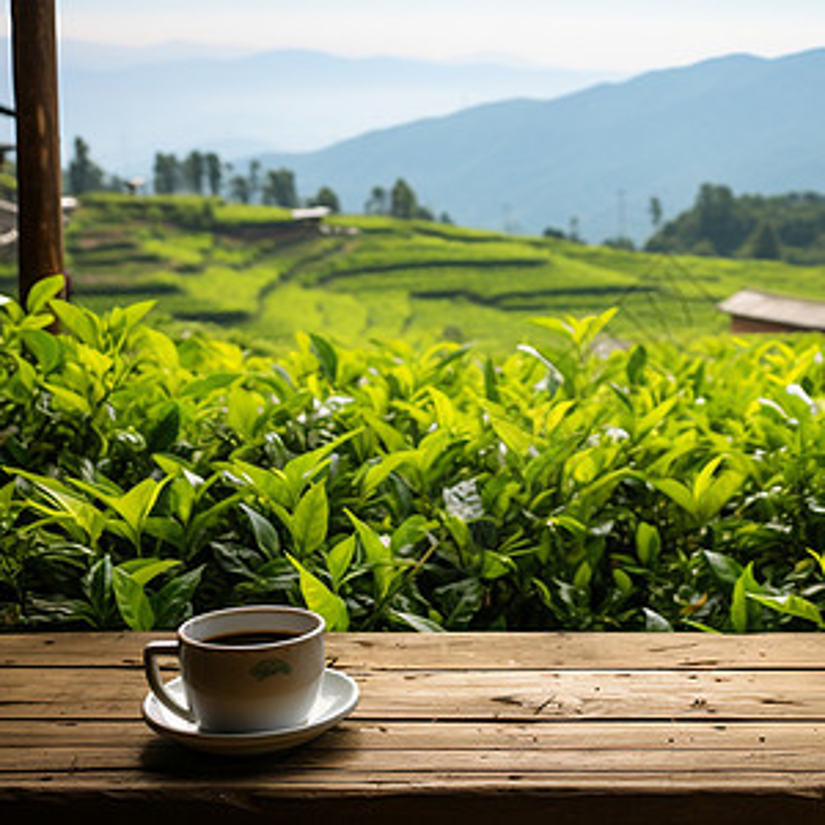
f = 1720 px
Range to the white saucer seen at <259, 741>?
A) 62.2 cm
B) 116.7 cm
B
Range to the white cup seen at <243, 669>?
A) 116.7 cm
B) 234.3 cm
A
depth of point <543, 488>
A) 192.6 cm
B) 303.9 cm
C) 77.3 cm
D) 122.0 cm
D
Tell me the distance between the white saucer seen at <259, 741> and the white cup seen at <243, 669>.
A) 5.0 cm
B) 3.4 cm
A
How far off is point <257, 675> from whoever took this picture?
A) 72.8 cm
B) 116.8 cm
B
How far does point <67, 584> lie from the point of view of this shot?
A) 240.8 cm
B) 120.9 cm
B
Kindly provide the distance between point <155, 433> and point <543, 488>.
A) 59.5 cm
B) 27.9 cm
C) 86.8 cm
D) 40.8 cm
B
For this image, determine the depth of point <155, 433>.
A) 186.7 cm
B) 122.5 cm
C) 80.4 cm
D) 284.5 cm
B
